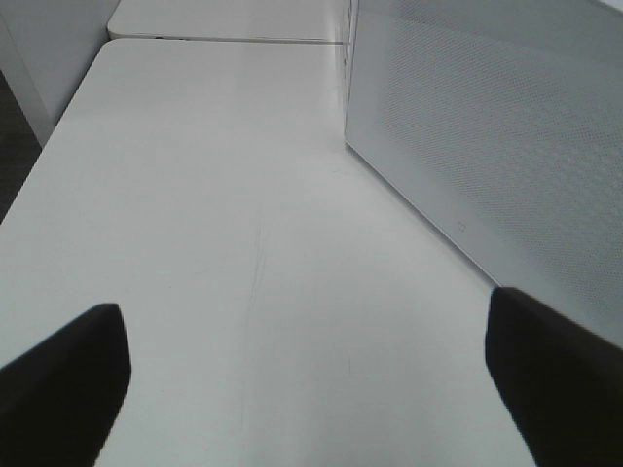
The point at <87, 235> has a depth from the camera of 46.6 cm.
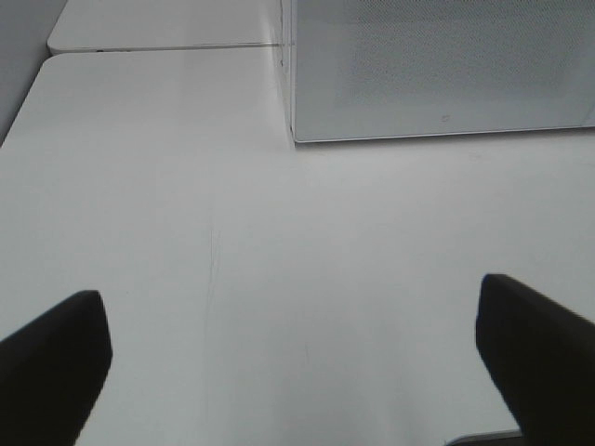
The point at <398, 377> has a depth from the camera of 36.9 cm.
